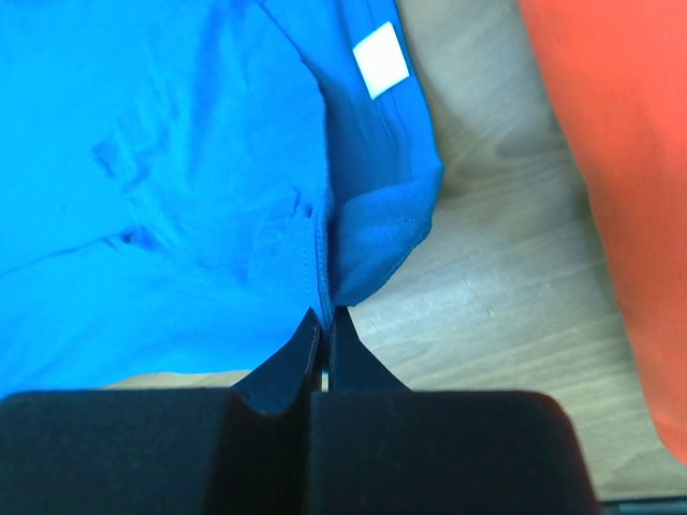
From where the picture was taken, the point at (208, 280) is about 267 mm away.
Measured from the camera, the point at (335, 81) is 204 mm away.
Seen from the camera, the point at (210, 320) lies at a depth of 279 mm.
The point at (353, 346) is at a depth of 106 mm.
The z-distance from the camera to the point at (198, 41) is 217 mm.
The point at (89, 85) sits 252 mm from the camera.
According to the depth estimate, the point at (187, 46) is 220 mm from the camera.
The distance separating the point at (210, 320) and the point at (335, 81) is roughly 170 mm.
